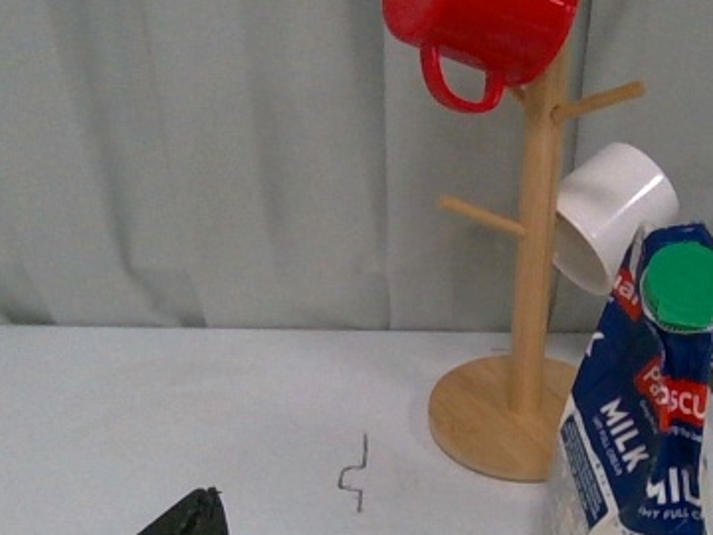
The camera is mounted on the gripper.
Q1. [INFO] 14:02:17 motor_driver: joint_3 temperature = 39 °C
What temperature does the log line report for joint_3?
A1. The log line reports 39 °C for joint_3.

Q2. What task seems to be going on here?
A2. Possibly handling mugs on a wooden stand

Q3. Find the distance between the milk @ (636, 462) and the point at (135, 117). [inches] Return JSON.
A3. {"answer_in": 15.7}

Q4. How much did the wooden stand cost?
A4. Can't tell from the photo

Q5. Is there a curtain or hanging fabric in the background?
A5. Yes, pale grey fabric hangs across the background.

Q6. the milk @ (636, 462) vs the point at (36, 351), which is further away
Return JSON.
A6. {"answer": "point at (36, 351)"}

